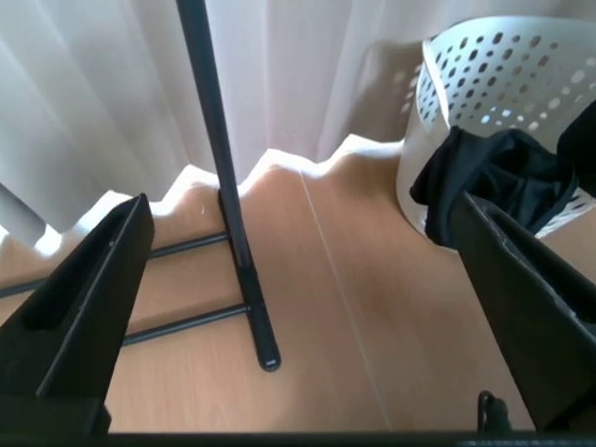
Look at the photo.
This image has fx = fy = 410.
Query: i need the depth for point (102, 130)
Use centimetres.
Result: 66.8cm
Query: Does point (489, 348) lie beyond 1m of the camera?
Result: Nope
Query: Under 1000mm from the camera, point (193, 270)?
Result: Yep
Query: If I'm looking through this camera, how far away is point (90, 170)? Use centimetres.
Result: 80.2cm
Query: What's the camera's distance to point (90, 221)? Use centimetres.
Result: 90.4cm
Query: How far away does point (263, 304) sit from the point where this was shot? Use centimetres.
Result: 80.9cm
